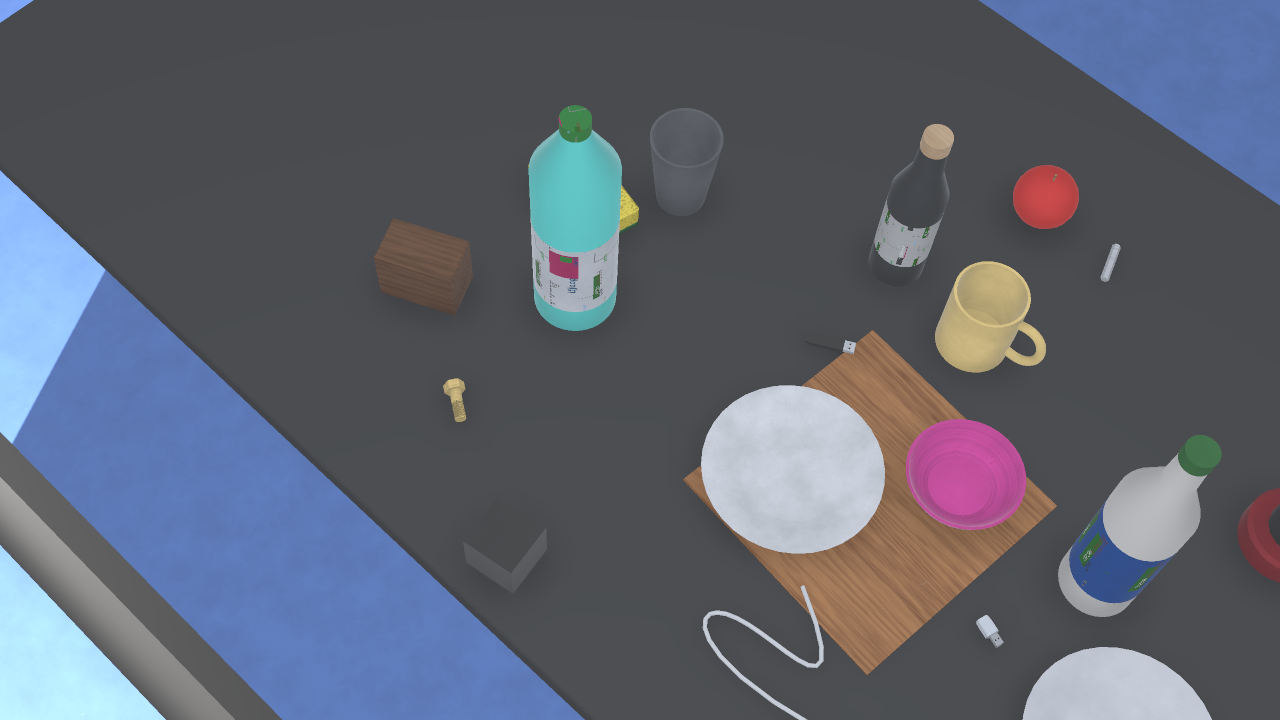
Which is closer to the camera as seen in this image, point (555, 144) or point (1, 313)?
point (555, 144)

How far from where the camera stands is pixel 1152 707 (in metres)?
1.50

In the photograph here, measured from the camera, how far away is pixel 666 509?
158.0 cm

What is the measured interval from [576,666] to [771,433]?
1.028ft

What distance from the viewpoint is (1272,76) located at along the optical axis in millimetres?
2971

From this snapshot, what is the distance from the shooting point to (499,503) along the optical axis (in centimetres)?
151.6

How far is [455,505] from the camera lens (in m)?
1.57

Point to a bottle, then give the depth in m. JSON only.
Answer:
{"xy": [913, 212], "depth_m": 1.591}

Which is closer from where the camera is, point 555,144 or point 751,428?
point 555,144

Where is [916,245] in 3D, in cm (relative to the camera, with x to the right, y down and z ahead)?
(28.7, -11.9, 164.2)

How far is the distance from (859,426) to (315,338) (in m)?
0.57

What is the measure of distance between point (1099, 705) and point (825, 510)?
317 millimetres

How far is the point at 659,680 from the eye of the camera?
4.911ft

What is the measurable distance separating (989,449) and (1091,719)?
282mm

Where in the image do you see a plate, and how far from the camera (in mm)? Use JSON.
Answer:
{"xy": [793, 469], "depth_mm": 1599}

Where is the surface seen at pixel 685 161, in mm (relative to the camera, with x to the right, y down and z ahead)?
(50, -219, 1748)

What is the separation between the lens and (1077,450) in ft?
5.34

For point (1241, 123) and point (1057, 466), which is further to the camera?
point (1241, 123)

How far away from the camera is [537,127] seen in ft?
5.89
